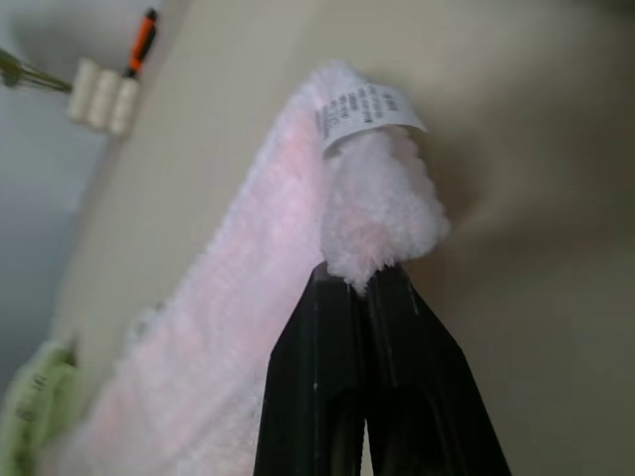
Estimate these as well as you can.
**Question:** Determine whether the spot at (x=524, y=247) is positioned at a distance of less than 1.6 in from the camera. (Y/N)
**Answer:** N

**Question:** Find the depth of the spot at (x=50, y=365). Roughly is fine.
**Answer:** 18 in

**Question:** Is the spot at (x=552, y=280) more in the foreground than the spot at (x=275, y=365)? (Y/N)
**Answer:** N

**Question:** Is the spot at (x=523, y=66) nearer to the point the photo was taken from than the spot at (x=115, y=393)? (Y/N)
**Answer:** Y

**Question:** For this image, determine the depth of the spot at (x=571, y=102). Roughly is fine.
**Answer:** 4 in

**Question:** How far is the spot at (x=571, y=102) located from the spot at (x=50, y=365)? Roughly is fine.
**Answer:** 22 in

